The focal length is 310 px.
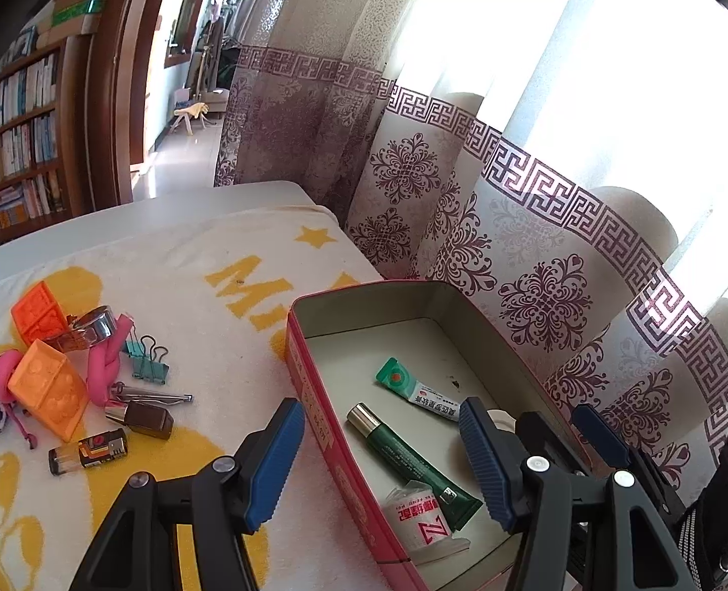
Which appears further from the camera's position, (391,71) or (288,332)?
(391,71)

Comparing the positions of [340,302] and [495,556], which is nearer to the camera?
[495,556]

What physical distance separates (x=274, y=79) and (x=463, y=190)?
1.167 ft

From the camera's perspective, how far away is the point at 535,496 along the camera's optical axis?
0.06 meters

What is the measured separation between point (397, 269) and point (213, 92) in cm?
366.5

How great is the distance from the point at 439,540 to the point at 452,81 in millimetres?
561

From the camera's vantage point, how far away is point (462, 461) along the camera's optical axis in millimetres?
224

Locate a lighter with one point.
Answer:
(89, 451)

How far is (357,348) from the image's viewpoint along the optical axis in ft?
0.96

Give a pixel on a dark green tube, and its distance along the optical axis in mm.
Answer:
[414,460], 202 mm

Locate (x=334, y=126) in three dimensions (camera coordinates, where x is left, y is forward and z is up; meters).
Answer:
(0.055, 0.489, 0.298)

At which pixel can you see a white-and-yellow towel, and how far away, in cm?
(200,280), 31.2 cm

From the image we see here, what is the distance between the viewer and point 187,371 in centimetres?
22.9

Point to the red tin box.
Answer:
(310, 411)

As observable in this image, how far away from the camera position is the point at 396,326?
0.33m

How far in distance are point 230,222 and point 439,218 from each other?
300 millimetres

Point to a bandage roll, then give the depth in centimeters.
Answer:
[420, 514], 15.1 centimeters

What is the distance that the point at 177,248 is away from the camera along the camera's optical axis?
0.34 metres

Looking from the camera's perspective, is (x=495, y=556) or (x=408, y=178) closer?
(x=495, y=556)

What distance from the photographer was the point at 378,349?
29.7cm

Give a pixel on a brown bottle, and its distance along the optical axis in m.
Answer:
(142, 417), 0.172 m

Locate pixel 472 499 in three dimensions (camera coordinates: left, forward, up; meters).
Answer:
(-0.077, 0.180, -0.147)

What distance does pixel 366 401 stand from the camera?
0.822 feet
